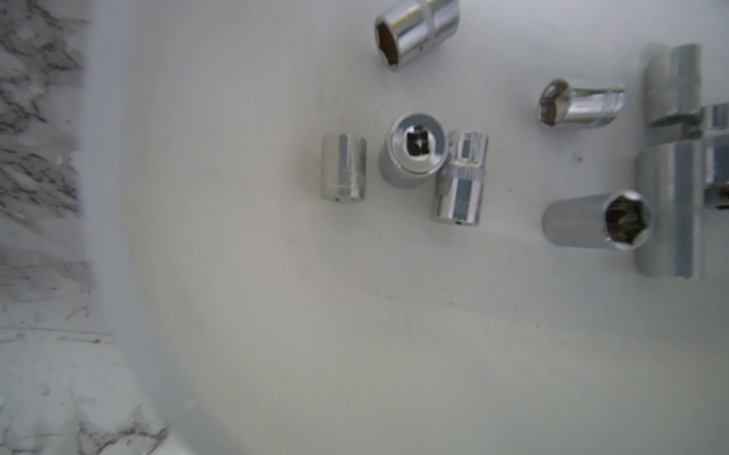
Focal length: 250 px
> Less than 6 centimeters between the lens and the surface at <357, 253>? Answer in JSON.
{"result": false}
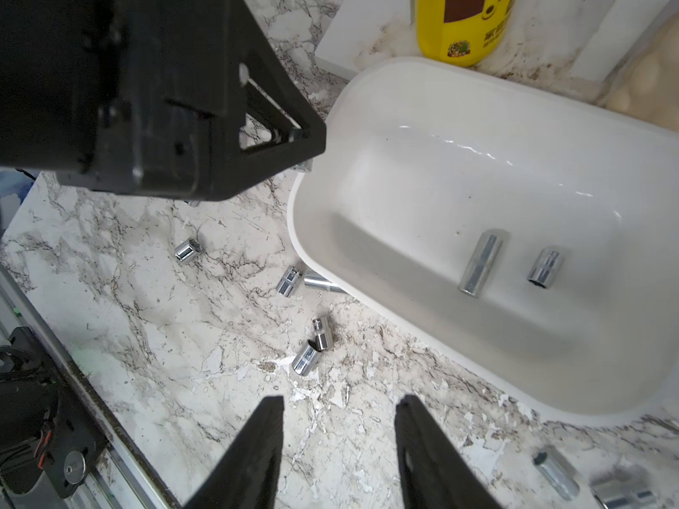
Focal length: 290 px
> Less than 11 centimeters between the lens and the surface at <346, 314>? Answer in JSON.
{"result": false}
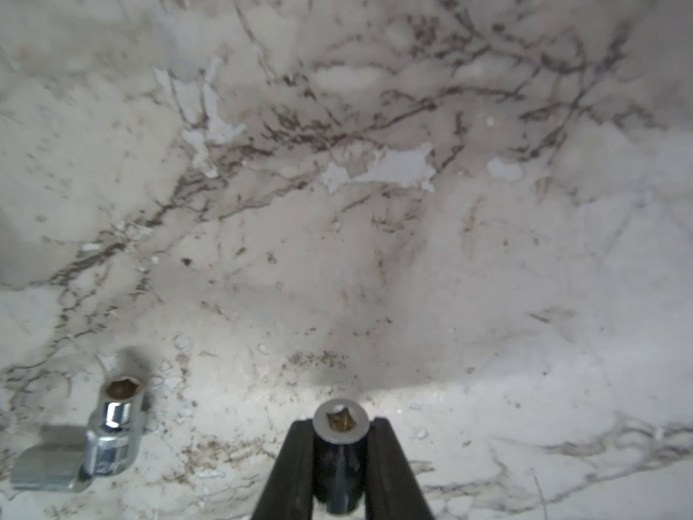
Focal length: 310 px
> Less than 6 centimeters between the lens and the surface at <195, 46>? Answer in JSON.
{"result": false}
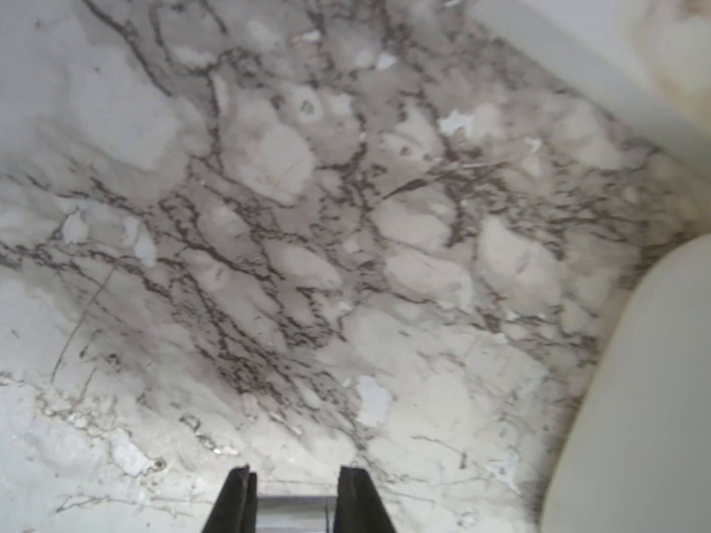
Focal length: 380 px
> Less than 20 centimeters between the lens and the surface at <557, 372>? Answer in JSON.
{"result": true}
